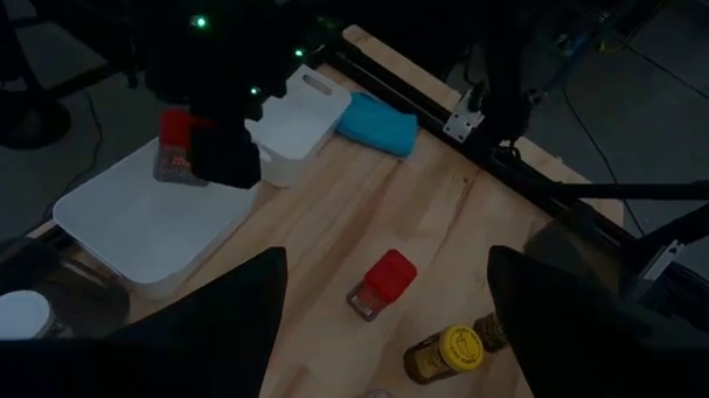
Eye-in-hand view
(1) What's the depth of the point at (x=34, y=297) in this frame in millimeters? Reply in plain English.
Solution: Roughly 310 mm.
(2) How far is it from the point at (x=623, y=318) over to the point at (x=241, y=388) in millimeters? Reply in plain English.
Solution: 72 mm or so.
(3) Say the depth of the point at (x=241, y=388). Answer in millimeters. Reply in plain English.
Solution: Its depth is about 76 mm.
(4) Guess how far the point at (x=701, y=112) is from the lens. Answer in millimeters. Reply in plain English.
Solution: Maybe 3563 mm.
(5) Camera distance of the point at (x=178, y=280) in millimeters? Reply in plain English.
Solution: Estimated at 429 mm.
